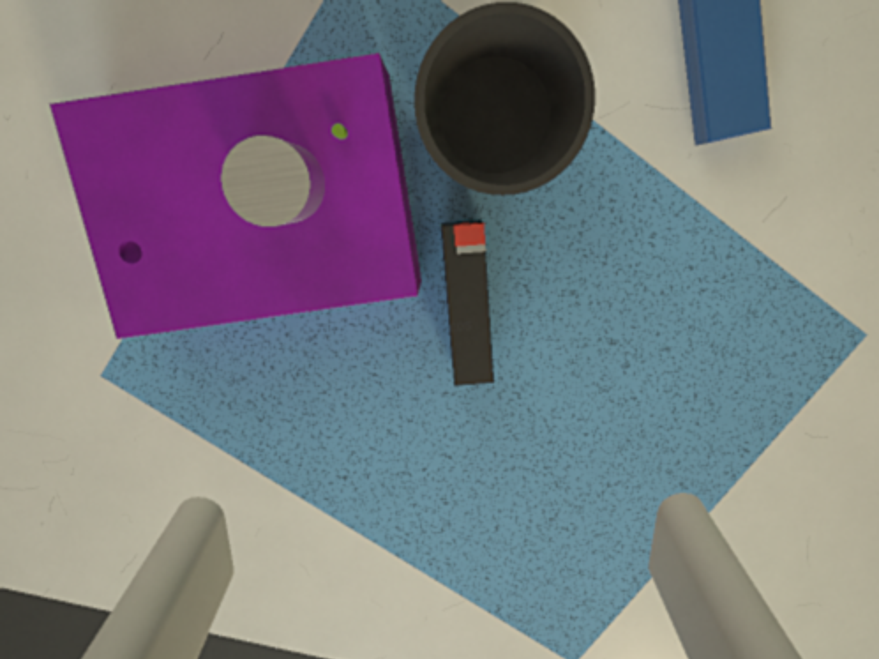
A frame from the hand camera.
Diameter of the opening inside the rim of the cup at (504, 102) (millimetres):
79
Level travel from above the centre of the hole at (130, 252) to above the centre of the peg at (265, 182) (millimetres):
91
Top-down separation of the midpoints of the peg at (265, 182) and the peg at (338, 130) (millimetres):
38
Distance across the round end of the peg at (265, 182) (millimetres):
40
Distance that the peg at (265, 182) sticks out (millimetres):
36
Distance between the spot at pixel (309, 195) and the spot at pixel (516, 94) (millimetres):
142
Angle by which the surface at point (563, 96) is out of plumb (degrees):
9
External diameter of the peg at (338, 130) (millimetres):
6
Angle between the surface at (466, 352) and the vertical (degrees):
90
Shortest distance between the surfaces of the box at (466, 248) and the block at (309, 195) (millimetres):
15
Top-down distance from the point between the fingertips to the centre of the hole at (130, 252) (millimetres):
170
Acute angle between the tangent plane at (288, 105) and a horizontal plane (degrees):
0
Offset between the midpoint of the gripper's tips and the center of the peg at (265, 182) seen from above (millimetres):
111
